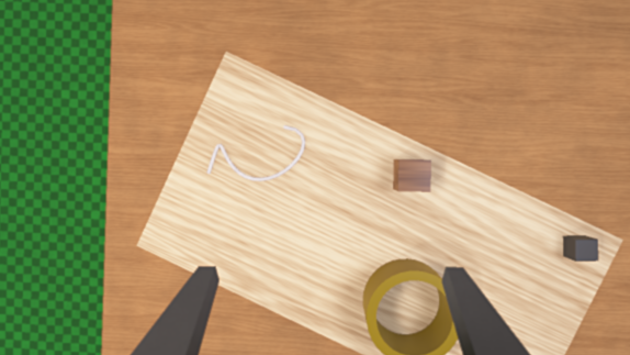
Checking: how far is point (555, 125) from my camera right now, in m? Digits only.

0.403

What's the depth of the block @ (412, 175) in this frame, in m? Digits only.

0.380

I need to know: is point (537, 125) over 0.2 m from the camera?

Yes

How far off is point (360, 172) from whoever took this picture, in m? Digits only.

0.415

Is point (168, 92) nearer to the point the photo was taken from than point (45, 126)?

Yes

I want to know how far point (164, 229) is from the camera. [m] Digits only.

0.429

